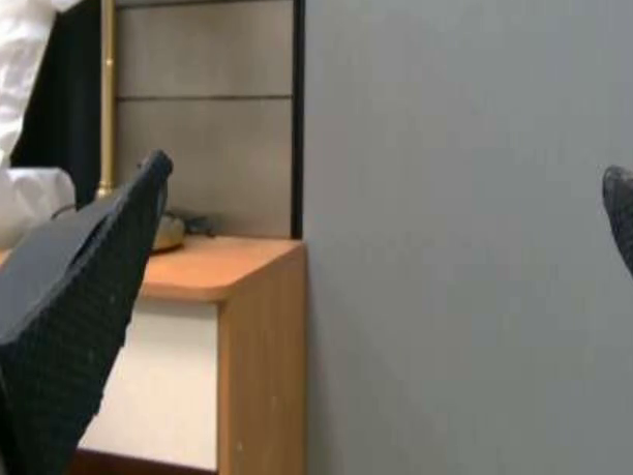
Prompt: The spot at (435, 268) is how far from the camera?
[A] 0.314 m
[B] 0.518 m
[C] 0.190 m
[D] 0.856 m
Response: [D]

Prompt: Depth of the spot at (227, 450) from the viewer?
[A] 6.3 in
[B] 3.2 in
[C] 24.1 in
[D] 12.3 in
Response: [C]

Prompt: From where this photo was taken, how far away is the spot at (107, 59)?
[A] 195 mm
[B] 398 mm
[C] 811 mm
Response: [C]

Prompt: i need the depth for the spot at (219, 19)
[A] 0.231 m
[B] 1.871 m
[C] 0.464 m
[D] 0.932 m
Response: [D]

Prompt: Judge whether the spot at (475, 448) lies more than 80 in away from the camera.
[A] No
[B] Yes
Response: [A]

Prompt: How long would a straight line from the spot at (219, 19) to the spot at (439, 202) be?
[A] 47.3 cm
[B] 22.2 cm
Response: [A]

